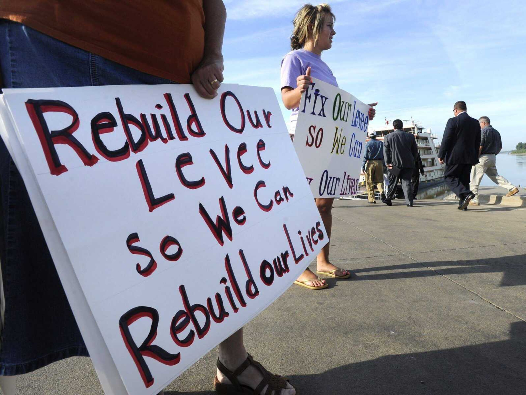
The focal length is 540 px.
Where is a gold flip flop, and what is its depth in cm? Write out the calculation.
Pixel: (333, 274)
Endpoints: (316, 271), (350, 276)
Size in pixels = sqrt((350 - 316)^2 + (276 - 271)^2) = 34 px
Physical size ≈ 25.2 cm
Distance = focal length * physical size / size in pixels = 540 * 25.2 / 34 = 400.2 cm
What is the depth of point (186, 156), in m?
2.407
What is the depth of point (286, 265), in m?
2.579
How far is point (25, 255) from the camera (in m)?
2.342
